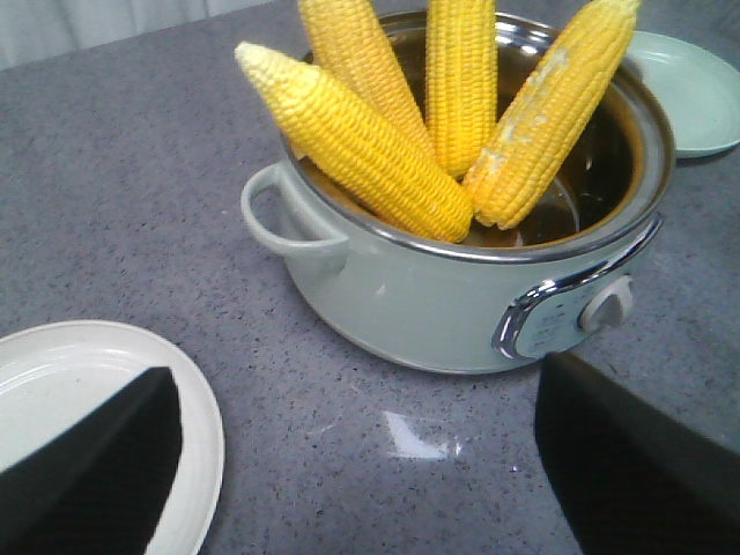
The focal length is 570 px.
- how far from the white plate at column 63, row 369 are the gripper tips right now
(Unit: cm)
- Approx. 31.8 cm
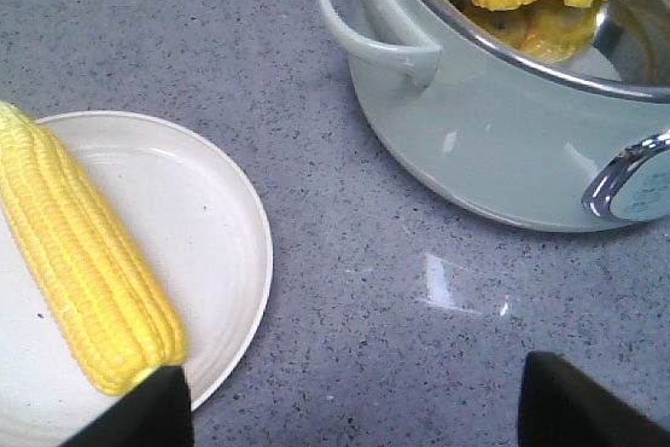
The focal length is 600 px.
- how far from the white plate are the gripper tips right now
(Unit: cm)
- Approx. 25.5 cm
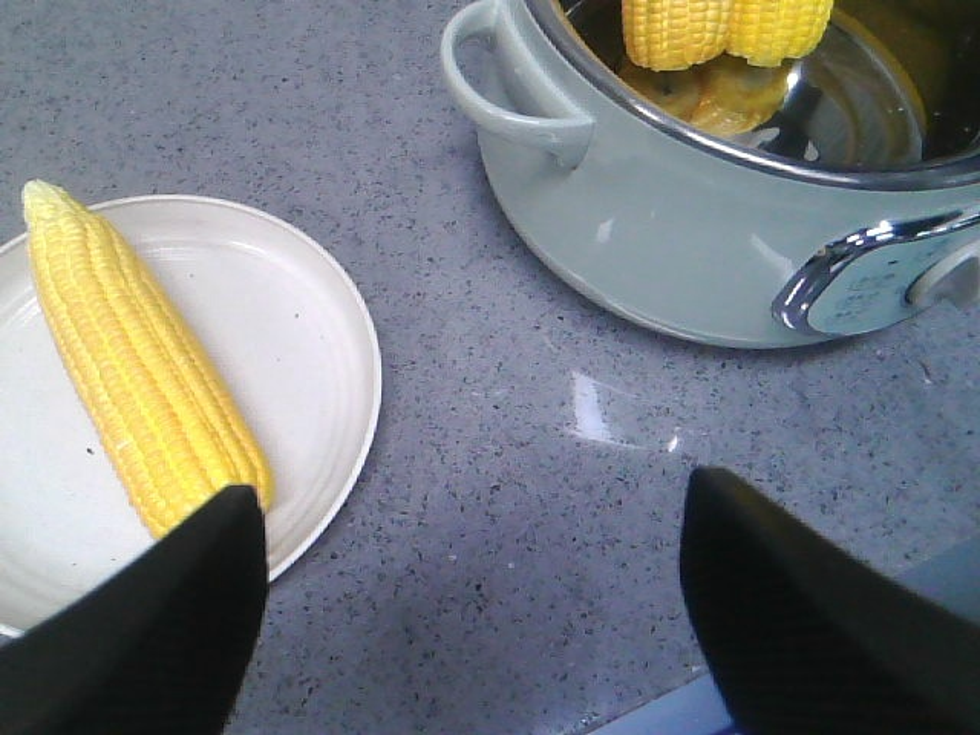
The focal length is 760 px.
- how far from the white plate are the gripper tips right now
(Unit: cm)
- Approx. 25.6 cm
